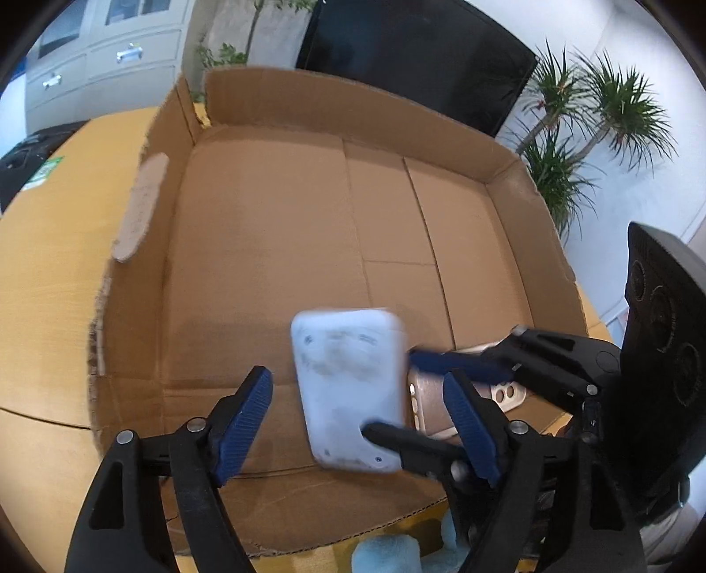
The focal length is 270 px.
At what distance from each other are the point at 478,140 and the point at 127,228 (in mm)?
420

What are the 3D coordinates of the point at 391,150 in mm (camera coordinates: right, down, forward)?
(53, -198, 331)

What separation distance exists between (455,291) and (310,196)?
18.3 cm

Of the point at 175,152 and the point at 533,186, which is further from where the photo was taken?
the point at 533,186

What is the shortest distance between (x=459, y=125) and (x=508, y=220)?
170 millimetres

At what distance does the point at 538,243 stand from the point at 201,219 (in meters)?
0.420

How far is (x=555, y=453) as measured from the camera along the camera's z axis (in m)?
0.061

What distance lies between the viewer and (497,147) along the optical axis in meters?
0.332

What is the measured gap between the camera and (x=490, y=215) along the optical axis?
1.229 ft

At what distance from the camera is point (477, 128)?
122.2 cm

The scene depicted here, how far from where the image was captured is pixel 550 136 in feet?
3.546

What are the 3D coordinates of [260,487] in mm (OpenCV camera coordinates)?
(-64, 132, 146)

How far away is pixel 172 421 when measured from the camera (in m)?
0.150

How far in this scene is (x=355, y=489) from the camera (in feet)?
0.489

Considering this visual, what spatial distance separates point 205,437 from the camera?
0.067 metres

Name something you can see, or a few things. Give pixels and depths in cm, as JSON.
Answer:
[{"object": "pinkish-gold phone case", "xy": [424, 392], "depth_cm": 21.6}, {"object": "shallow cardboard box", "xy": [309, 210], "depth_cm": 24.6}]

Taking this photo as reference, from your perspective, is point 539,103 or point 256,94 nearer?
point 256,94

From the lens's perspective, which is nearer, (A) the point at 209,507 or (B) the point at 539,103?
(A) the point at 209,507
